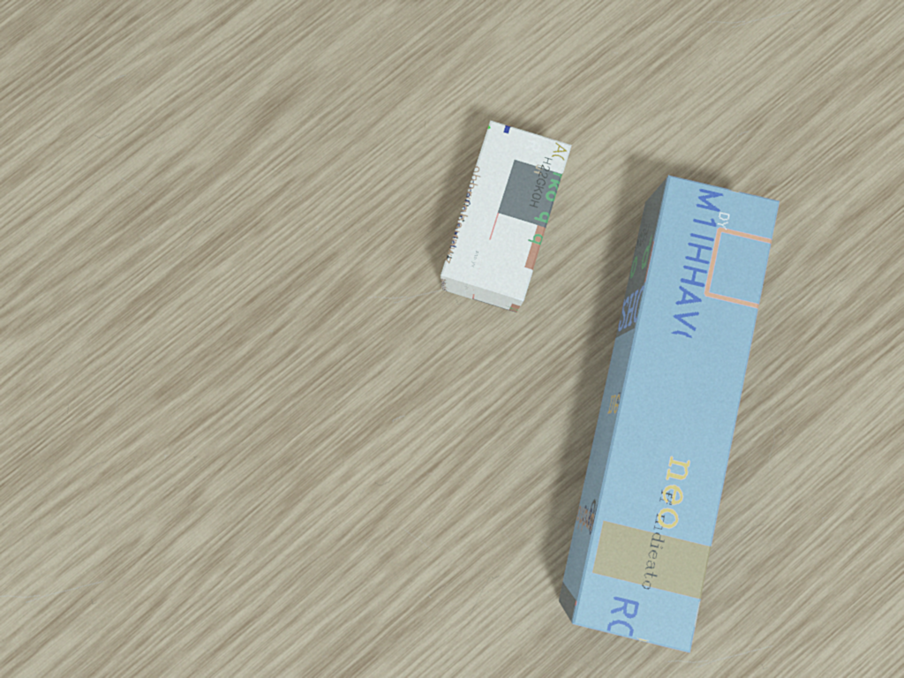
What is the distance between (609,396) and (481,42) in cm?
16.8

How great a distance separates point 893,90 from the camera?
34.8cm

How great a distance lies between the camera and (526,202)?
0.308 meters

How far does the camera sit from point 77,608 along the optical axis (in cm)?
32.4

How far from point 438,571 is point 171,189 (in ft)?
0.661

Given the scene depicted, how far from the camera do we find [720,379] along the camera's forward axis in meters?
0.296

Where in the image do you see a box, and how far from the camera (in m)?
(504, 216), 0.307 m

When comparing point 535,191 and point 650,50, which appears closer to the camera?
point 535,191

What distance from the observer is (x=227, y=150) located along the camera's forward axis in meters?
0.345

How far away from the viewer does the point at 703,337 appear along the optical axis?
0.297m

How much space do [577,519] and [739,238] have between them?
13.0 cm

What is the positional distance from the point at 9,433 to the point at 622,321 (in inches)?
10.39

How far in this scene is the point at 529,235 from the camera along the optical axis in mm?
306

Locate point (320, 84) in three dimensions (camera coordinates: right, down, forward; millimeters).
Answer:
(-59, -114, 349)

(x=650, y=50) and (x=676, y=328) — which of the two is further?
(x=650, y=50)

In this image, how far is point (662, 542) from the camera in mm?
289

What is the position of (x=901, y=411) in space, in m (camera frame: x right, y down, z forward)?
(0.192, 0.031, 0.333)

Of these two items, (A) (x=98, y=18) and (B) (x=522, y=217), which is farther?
(A) (x=98, y=18)
